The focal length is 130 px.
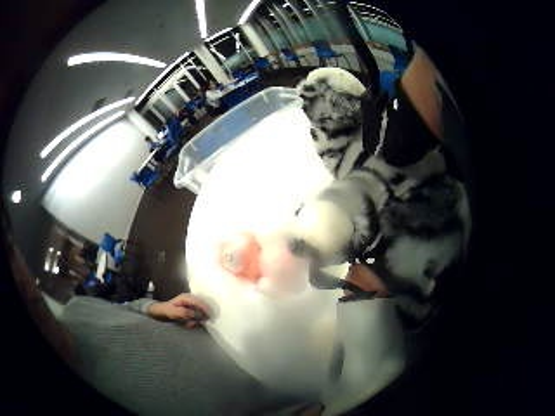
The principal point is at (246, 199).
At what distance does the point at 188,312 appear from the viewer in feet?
0.75

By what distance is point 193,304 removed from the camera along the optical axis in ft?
0.85

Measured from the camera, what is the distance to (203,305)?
265 mm
